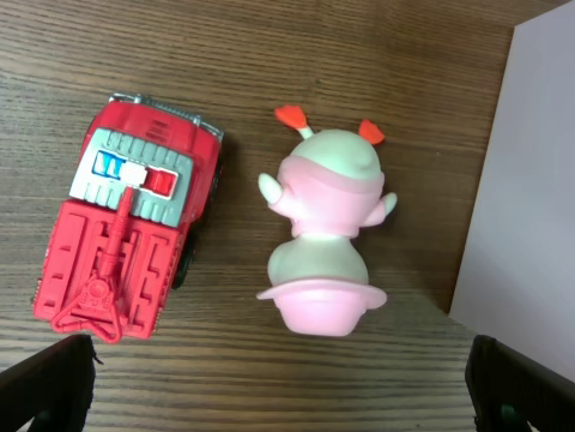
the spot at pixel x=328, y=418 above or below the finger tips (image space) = Below
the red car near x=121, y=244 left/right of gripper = Left
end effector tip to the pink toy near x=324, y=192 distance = 10.4 cm
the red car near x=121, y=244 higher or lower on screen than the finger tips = Higher
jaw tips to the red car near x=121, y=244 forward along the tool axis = 5.5 cm
